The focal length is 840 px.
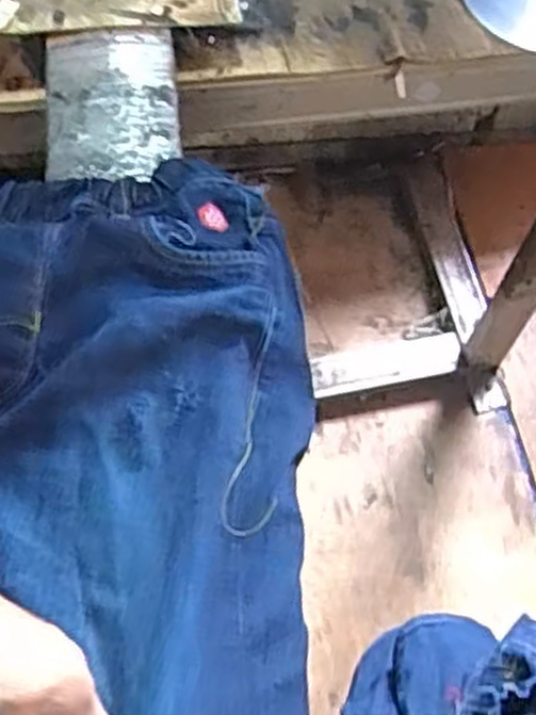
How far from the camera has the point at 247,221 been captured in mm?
581

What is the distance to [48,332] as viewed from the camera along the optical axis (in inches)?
20.91

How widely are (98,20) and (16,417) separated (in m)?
0.334

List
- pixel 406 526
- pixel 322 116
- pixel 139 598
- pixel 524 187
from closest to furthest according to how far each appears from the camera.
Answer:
pixel 139 598, pixel 322 116, pixel 406 526, pixel 524 187

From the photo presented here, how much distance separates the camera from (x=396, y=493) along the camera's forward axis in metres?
1.469

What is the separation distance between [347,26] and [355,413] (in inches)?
33.61

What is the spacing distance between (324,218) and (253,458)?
3.788 feet

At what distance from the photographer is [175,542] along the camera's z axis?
0.485 meters

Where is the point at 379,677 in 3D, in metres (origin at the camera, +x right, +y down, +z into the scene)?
(0.143, 0.391, 1.112)

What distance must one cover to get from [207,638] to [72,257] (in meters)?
0.241

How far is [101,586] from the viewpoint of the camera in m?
0.489

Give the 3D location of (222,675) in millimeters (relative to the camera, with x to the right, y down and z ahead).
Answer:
(-21, 160, 469)

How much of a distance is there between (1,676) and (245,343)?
0.230m

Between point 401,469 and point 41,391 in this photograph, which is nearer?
point 41,391

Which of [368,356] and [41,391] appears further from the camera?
[368,356]

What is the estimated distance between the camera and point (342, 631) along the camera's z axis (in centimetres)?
139.2

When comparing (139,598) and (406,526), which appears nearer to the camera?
(139,598)

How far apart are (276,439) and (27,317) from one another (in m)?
0.168

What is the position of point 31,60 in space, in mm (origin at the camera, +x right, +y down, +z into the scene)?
(-203, -256, 722)

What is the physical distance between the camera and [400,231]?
5.320 feet

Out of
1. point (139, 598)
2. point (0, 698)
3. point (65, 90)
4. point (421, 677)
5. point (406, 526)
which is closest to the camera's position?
point (0, 698)

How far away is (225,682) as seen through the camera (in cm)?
46.8

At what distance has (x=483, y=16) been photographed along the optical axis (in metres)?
0.759
